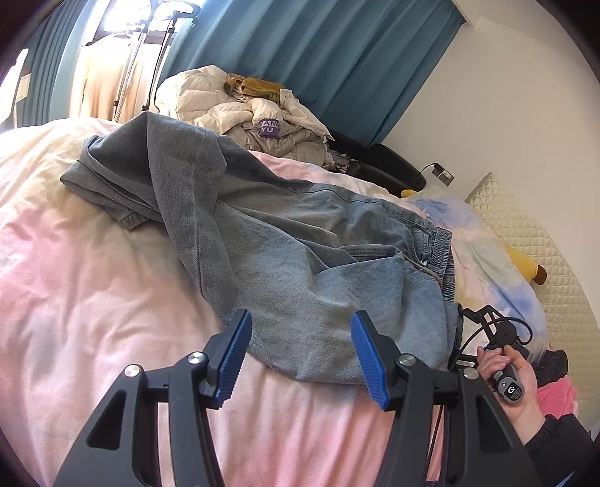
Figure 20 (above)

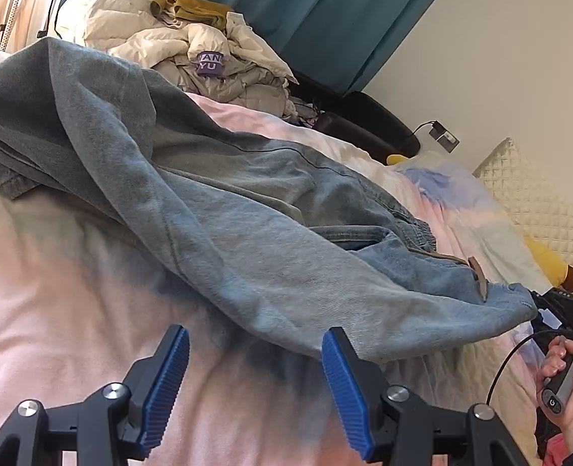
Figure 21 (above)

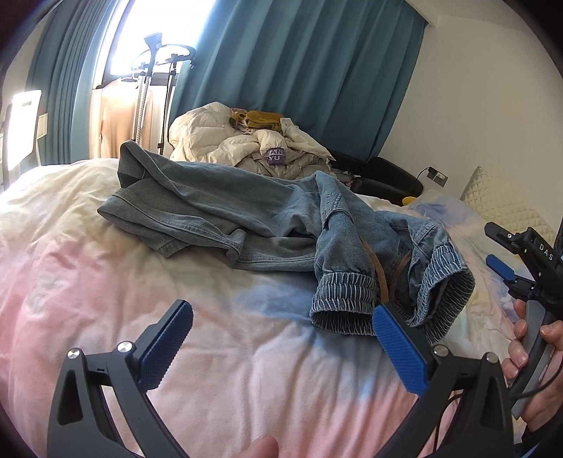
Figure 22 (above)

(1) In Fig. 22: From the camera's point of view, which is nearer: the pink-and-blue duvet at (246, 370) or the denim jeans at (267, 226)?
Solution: Looks like the pink-and-blue duvet.
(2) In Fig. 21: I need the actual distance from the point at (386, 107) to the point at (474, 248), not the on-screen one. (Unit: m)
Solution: My estimate is 1.194 m.
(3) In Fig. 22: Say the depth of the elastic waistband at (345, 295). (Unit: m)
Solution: It's 0.241 m away.
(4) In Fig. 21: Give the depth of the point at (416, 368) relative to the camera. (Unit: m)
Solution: The camera is 0.341 m from the point at (416, 368).
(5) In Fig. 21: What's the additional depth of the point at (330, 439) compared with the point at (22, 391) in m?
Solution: Something like 0.096 m.
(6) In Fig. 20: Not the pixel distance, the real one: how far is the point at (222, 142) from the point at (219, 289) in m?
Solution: Around 0.238 m, point to point.
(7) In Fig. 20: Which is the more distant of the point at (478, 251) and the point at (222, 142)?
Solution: The point at (478, 251), it's more distant.
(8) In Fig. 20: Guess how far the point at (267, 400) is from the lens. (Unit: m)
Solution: About 0.170 m from the camera.
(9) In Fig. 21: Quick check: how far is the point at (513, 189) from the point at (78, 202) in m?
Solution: Roughly 1.436 m.
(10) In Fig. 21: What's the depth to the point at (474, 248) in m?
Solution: Close to 0.821 m.
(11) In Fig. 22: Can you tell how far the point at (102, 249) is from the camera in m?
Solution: That's 0.220 m.
